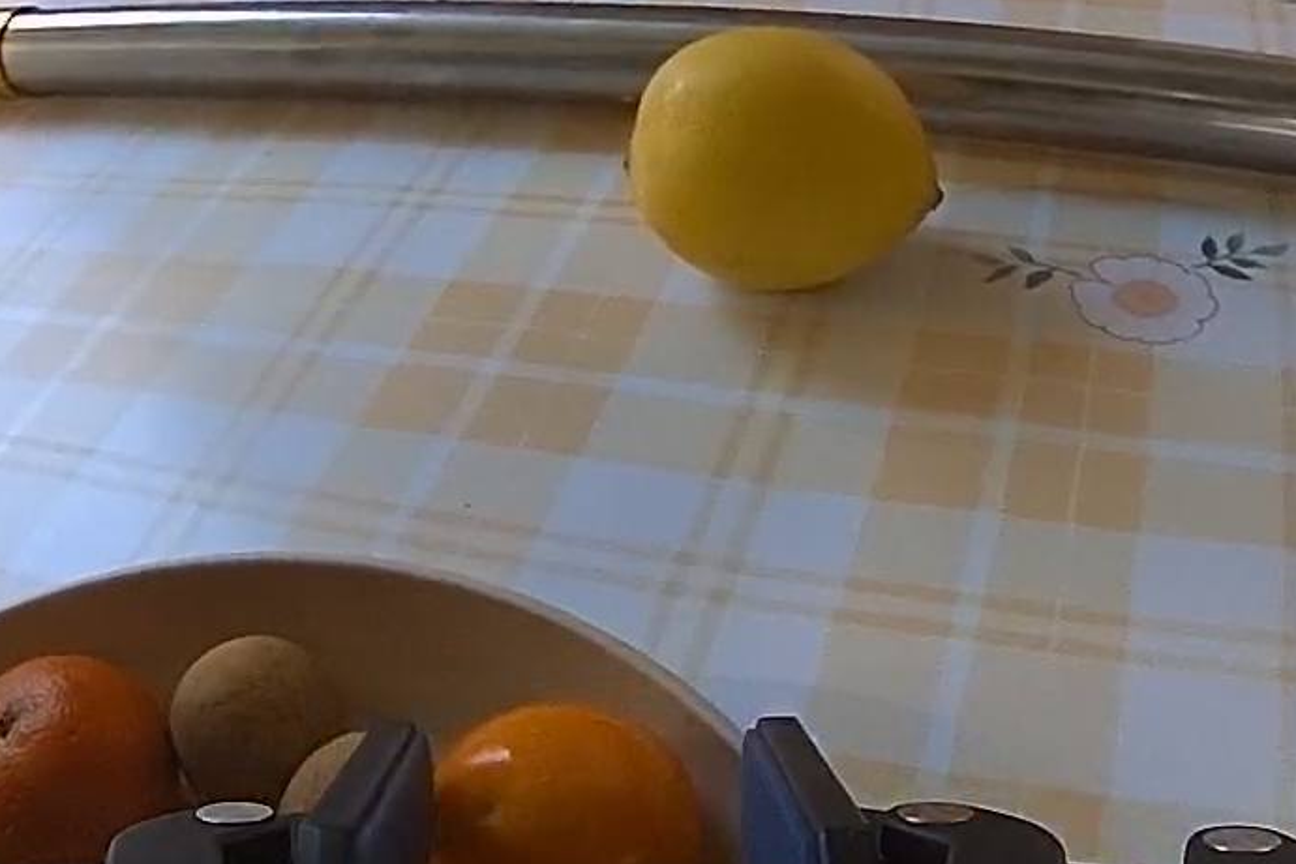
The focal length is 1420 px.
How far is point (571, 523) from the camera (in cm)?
25.9
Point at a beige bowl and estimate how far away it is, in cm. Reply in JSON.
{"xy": [314, 581], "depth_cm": 21.9}
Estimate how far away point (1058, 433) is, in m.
0.26
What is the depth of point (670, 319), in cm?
29.9
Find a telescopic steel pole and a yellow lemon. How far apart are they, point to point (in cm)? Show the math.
Telescopic steel pole: at (464, 47), depth ≈ 36.8 cm
Yellow lemon: at (781, 162), depth ≈ 27.1 cm
Difference in the image plane ≈ 8.7 cm
Depth difference = 36.8 − 27.1 = 9.7 cm
Straight-line distance = √(difference in the image plane² + depth difference²) = √(8.7² + 9.7²) = 13.0 cm
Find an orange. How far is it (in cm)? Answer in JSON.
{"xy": [567, 846], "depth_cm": 14.5}
